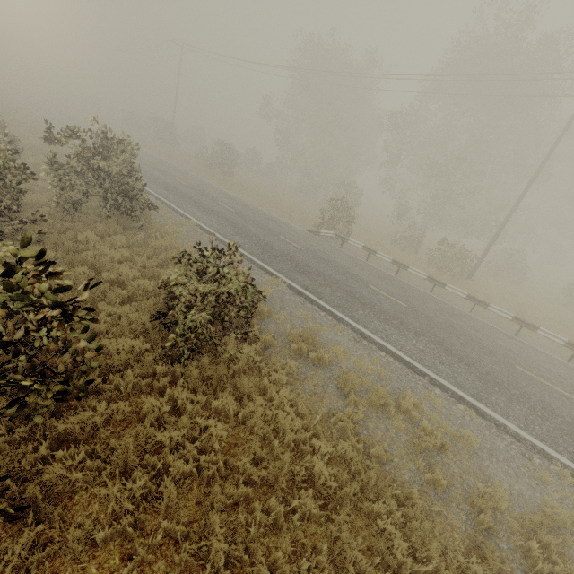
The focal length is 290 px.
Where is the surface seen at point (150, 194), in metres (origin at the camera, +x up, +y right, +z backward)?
(5.50, -8.10, -17.00)

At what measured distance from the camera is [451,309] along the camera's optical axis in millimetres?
13422

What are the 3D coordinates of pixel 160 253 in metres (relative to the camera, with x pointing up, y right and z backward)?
(1.22, -4.59, -10.38)

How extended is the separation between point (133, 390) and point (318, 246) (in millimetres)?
12760

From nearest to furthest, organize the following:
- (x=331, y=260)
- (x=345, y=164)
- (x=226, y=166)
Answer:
(x=331, y=260) → (x=226, y=166) → (x=345, y=164)

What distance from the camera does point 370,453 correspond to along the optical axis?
5.55 metres

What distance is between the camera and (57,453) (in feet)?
13.3

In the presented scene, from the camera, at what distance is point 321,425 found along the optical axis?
19.8 feet

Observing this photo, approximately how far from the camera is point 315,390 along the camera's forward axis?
6711mm

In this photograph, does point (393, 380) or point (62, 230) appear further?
point (62, 230)

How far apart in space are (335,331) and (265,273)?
12.8 ft

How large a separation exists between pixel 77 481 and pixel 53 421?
3.10 feet

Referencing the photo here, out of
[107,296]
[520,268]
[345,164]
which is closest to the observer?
[107,296]

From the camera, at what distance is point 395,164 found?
1062 inches

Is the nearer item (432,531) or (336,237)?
(432,531)

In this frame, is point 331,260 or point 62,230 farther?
point 331,260

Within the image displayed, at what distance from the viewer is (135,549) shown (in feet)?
11.5

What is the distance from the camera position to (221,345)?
686 cm

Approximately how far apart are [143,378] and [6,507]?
2965 mm

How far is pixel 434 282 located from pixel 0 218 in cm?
1775

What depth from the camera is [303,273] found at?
40.0 feet
